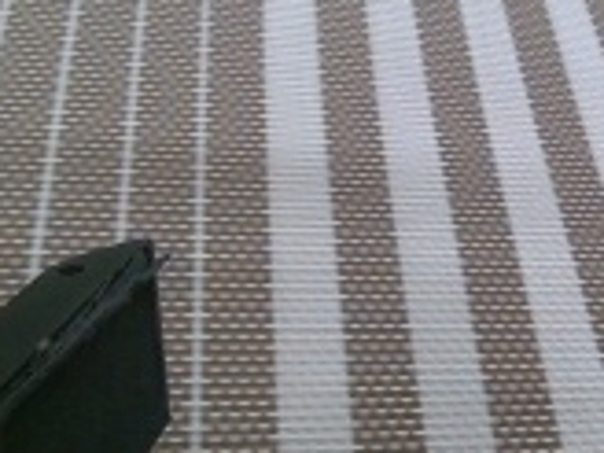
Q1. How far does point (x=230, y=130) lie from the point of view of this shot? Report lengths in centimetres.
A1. 15.5

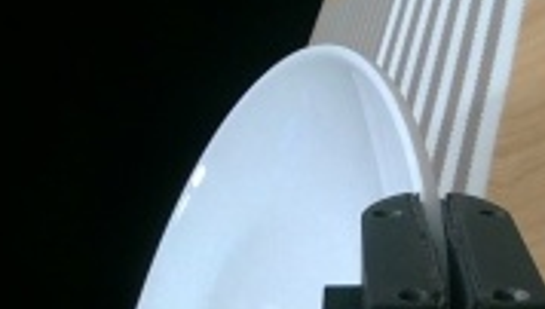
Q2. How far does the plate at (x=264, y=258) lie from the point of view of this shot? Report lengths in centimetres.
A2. 21.6

